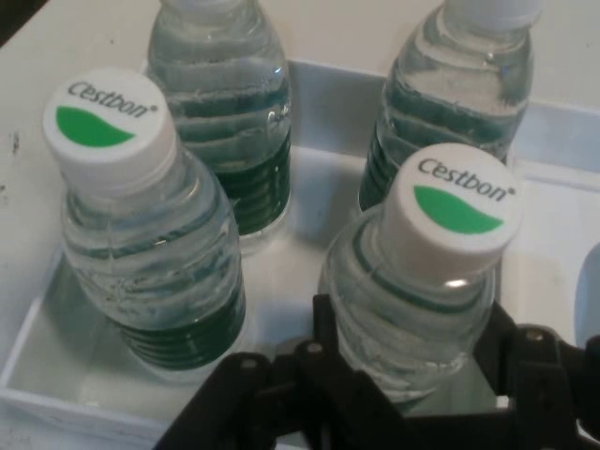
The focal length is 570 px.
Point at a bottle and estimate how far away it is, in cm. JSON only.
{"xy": [459, 83], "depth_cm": 21.8}
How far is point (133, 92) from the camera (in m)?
0.149
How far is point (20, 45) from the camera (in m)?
0.407
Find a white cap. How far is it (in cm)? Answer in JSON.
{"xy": [109, 130], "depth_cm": 14.3}
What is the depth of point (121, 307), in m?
0.195
